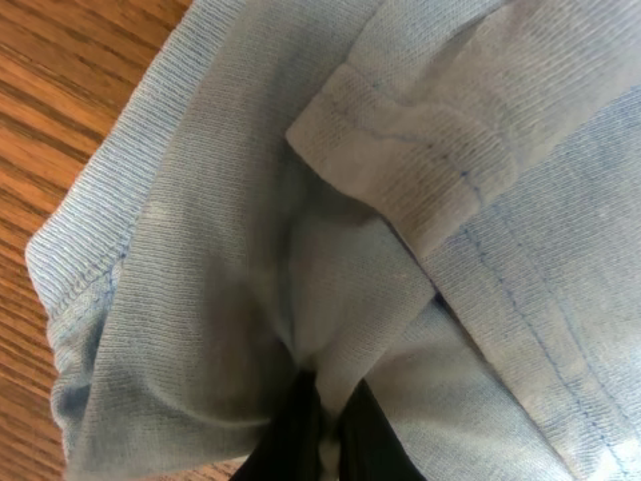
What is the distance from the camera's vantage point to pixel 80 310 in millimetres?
100

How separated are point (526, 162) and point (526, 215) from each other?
1.1 centimetres

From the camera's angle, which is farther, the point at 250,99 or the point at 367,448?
the point at 250,99

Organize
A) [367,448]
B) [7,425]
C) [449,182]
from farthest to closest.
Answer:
[7,425] > [449,182] > [367,448]

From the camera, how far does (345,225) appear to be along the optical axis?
0.307 feet

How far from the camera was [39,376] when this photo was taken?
10.7cm

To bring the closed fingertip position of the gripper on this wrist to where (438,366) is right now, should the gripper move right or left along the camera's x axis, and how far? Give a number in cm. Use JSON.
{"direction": "right", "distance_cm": 2.5}

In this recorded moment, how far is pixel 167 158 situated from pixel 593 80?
0.284 ft

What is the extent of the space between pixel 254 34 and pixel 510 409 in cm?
9.8

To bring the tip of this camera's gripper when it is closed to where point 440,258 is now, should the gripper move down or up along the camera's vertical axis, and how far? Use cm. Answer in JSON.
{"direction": "up", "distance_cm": 3.0}

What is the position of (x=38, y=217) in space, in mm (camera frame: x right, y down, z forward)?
(-64, -5, 99)

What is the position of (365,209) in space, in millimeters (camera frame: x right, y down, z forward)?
(10, -7, 93)

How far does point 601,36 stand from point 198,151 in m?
0.081

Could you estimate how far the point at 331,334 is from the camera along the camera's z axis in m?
0.095

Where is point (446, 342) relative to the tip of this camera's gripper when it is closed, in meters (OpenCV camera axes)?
(0.027, -0.011, 0.001)

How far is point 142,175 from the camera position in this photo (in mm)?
94

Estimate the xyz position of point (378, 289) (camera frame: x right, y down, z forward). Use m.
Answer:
(0.012, 0.010, 0.092)

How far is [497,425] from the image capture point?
99 mm

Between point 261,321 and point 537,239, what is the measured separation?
62 mm

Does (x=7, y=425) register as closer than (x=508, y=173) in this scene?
No

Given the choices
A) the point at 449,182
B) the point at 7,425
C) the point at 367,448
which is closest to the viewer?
the point at 367,448

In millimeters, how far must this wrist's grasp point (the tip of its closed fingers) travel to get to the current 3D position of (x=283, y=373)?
12

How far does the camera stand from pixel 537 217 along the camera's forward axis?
0.090 m

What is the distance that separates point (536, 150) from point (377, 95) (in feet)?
0.112

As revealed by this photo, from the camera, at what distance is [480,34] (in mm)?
83

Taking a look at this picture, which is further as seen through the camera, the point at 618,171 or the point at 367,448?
the point at 618,171

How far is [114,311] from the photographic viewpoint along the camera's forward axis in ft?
0.321
